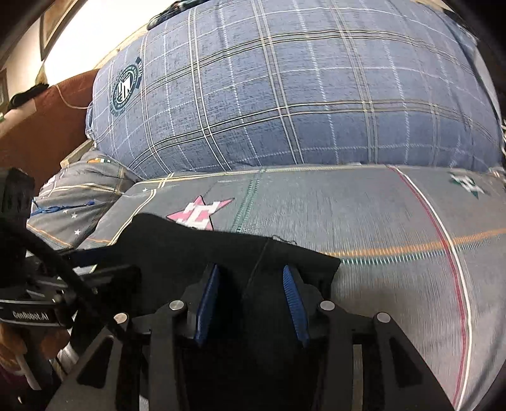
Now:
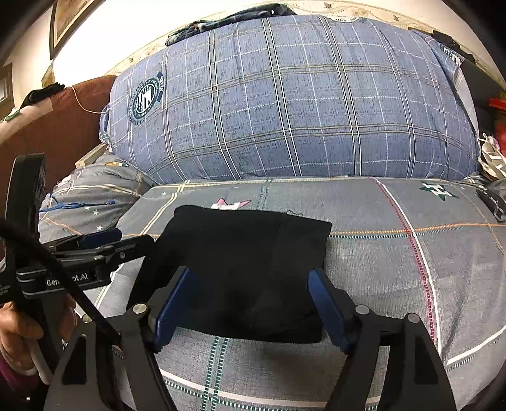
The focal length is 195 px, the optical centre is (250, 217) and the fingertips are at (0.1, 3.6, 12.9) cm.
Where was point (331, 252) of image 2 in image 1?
[343, 286]
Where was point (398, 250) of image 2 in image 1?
[434, 277]
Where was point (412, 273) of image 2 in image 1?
[450, 312]
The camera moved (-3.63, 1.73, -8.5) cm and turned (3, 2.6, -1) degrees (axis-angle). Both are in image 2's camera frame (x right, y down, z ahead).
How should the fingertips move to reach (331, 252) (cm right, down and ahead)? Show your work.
Same point in image 1: (343, 286)
Lens distortion: significant, but it mostly cancels in the depth
With the camera's turn undone = (343, 286) rotated by (-3, -2.6, 1) degrees = (333, 298)
Parallax in y = 298 - 252 = 46 px
Pixels from centre = 298 - 217 = 81 px
Depth = (focal length * move down - pixels from centre * move ahead) / parallax = (195 * 1.73 - 81 * (-8.5)) / 46 = (337.35 - (-688.5)) / 46 = 1025.85 / 46 = 22.3 cm
Right of the camera ~ 10.1 cm
Down from the camera ~ 4.3 cm
From the fingertips = (right, down, depth) - fingertips = (10.1, 4.3, 22.3) - (0.1, 3.6, 12.9) = (10.0, 0.7, 9.4) cm
Between the fingers? no
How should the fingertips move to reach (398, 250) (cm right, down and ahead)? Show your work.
Same point in image 1: (434, 277)
Lens distortion: too large to triangulate
Depth by eye ~ 19.6 cm
Right of the camera ~ 19.3 cm
Down from the camera ~ 4.3 cm
From the fingertips = (right, down, depth) - fingertips = (19.3, 4.3, 19.6) - (0.1, 3.6, 12.9) = (19.2, 0.7, 6.7) cm
Between the fingers? no
